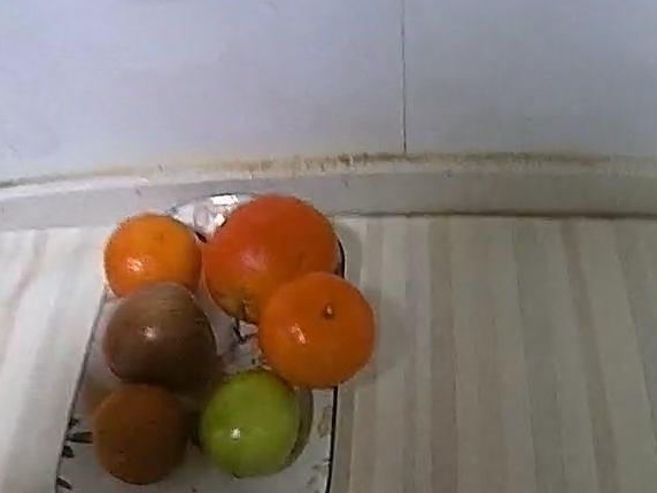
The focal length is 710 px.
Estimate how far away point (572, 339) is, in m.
0.436
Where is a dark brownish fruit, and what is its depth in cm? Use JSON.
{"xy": [140, 433], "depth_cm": 35.8}
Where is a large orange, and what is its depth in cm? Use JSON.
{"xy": [270, 253], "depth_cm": 39.7}
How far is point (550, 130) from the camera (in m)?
0.450
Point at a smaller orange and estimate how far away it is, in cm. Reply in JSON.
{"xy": [152, 253], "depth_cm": 42.3}
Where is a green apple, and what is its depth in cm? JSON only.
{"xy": [249, 424], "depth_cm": 35.8}
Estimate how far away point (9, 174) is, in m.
0.493
